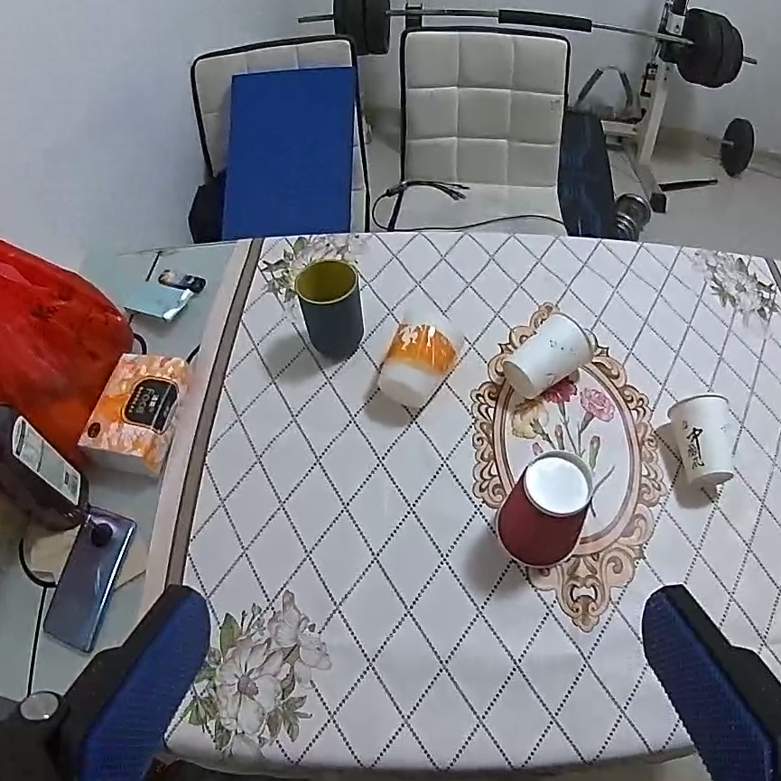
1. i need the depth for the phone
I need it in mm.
494
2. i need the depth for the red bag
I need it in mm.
474
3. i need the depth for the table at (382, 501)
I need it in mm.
558
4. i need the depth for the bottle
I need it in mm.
430
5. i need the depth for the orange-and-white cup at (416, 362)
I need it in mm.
568
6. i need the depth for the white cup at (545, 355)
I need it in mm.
582
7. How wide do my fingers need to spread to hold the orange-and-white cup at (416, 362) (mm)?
71
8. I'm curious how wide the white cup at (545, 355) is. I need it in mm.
62
